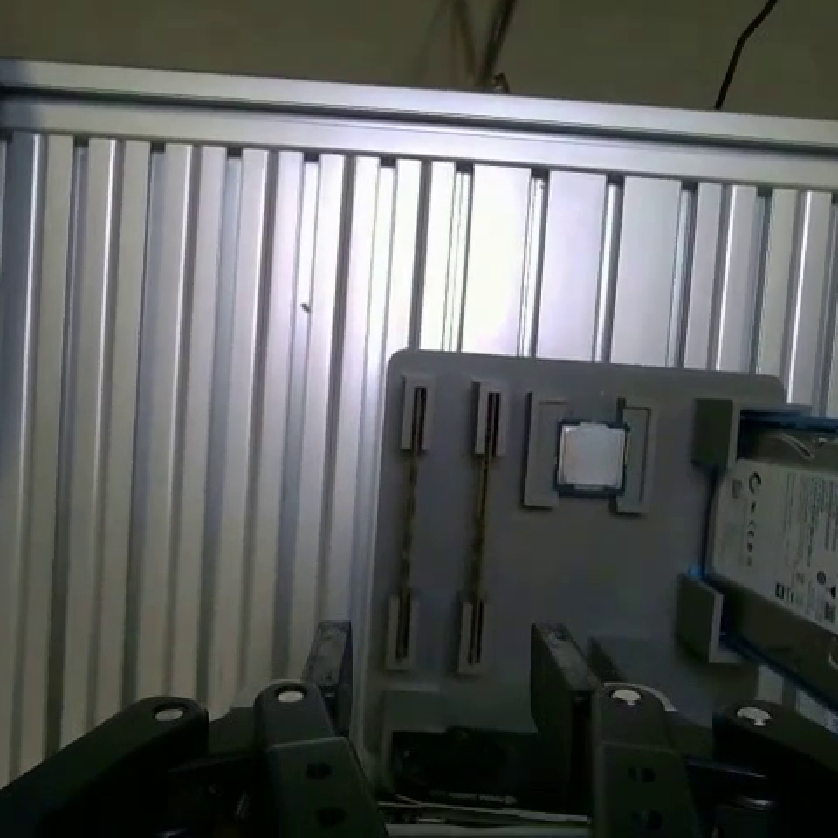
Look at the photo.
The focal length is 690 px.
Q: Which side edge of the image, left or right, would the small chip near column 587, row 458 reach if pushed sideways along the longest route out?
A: left
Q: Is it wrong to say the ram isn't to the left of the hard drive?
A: yes
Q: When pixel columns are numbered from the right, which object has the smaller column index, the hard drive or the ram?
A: the hard drive
